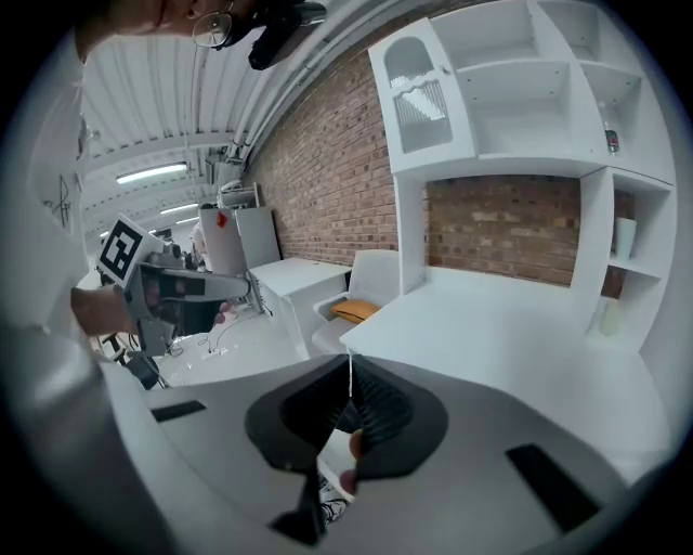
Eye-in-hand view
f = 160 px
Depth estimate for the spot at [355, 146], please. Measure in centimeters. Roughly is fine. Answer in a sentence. The spot at [355, 146] appears at a camera distance of 93 cm.
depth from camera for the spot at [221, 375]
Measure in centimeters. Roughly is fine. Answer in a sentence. Seen from the camera, the spot at [221, 375] lies at a depth of 113 cm.
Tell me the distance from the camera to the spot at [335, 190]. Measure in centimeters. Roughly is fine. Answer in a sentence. By my estimate, the spot at [335, 190] is 119 cm from the camera.
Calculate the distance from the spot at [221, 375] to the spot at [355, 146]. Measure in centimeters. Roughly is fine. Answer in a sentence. The straight-line distance between the spot at [221, 375] and the spot at [355, 146] is 216 cm.
